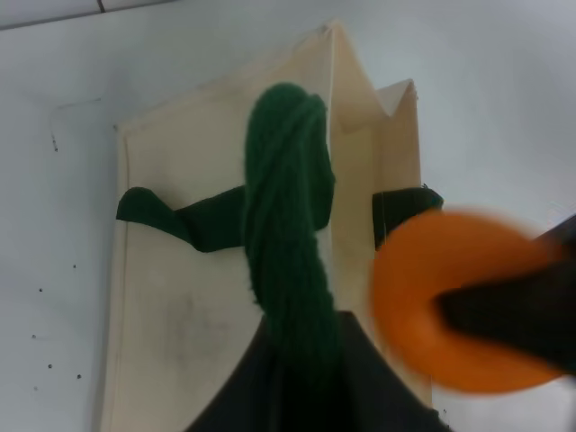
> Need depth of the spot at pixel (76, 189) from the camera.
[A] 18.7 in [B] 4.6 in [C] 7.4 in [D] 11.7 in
[A]
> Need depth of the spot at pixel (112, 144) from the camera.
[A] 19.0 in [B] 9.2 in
[A]
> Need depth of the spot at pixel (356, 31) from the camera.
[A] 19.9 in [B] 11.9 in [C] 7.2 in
[A]
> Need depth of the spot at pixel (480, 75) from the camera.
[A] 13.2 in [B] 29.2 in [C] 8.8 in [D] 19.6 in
[D]
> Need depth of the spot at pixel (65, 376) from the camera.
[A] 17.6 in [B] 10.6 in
[A]
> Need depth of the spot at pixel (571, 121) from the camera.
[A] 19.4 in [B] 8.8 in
[A]
